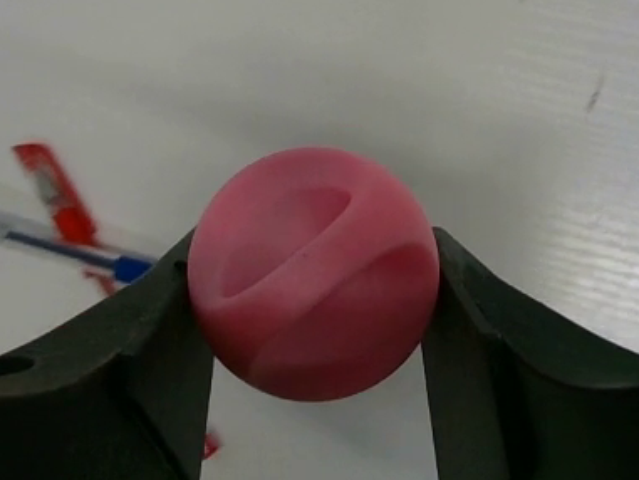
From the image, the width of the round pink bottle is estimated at 42 mm.
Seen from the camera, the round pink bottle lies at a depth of 104 mm.
